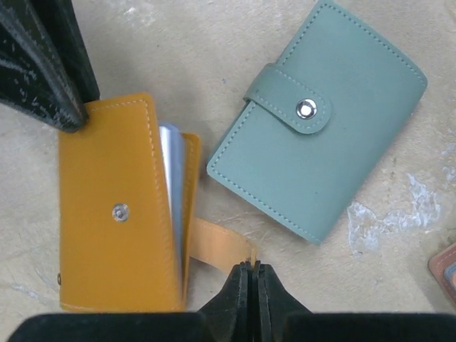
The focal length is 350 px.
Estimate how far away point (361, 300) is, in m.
0.205
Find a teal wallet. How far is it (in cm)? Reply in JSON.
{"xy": [331, 99], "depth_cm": 17.0}
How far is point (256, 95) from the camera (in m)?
0.171
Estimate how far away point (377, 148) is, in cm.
17.9
